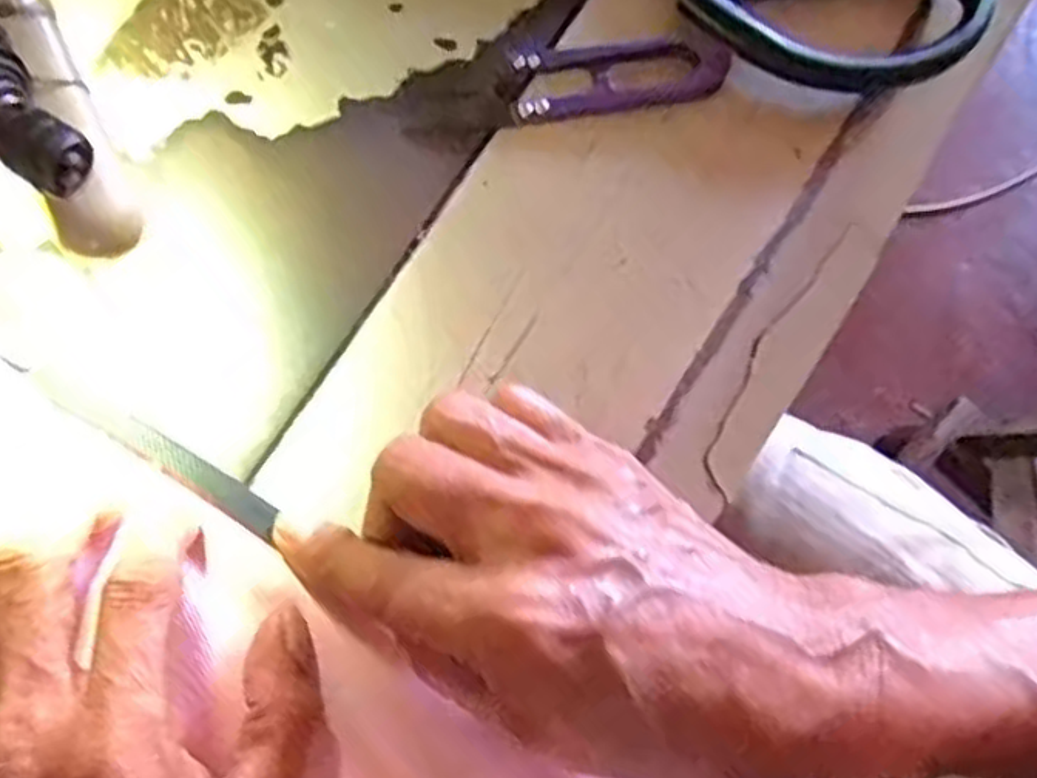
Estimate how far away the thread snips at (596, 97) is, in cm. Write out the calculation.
Endpoints: (412, 109), (732, 57)
Actual size ≈ 10.3 cm
Size in pixels = √((732 - 412)² + (109 - 57)²) = 324 px
Focal length ≈ 940 px
Distance from the camera = focal length × actual size / size in pixels = 940 × 10.3 / 324 = 29.9 cm
